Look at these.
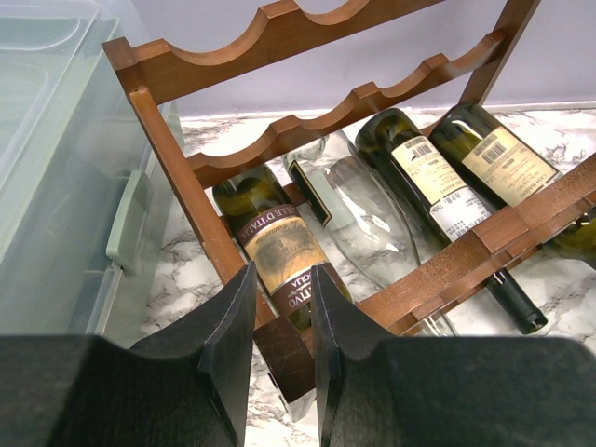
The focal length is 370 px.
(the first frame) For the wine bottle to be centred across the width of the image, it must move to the left.
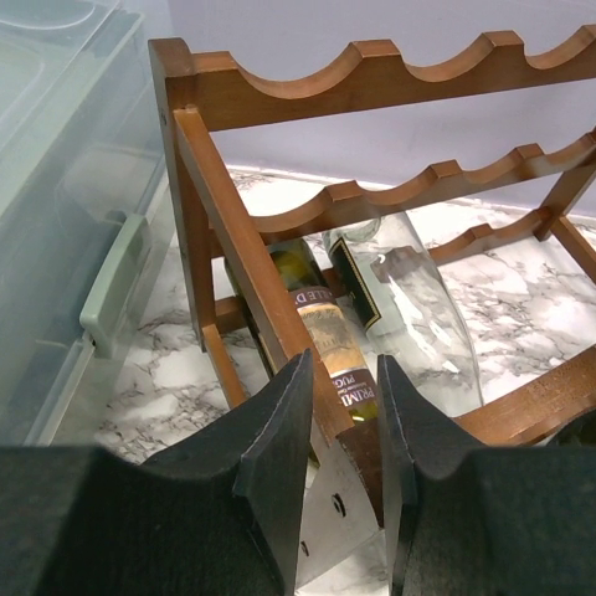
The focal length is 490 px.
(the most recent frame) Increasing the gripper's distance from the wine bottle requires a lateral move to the left.
